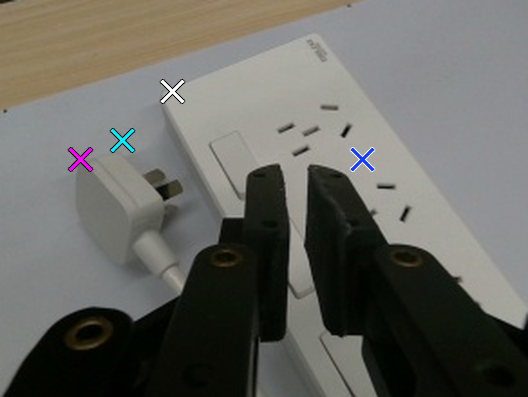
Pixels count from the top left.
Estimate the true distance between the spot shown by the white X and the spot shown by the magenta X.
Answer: 2.2 in.
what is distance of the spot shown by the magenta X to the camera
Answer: 7.3 in.
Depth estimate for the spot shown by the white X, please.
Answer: 6.9 in.
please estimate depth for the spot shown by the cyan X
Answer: 7.5 in.
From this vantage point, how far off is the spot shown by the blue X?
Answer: 6.6 in.
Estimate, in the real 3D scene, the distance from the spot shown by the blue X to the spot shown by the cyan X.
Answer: 4.5 in.
